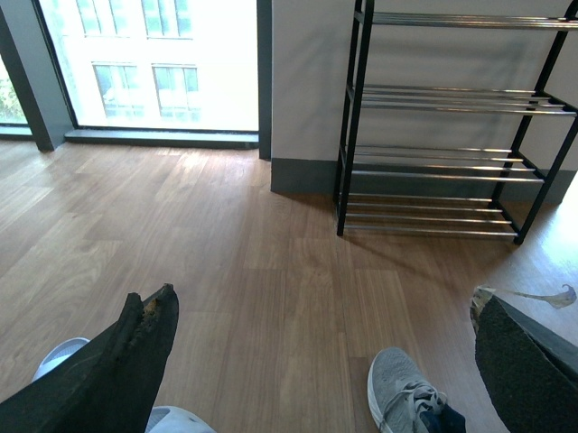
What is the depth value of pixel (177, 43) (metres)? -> ~1.43 meters
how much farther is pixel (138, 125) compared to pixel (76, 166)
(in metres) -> ~0.33 meters
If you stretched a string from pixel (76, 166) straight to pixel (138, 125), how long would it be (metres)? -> ~0.42 meters
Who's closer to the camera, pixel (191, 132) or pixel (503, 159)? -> pixel (503, 159)
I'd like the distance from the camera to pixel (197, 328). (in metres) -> ~0.69 meters
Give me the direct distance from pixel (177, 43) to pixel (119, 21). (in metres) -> ~0.23 meters
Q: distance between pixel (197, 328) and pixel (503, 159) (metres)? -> ~0.93 meters
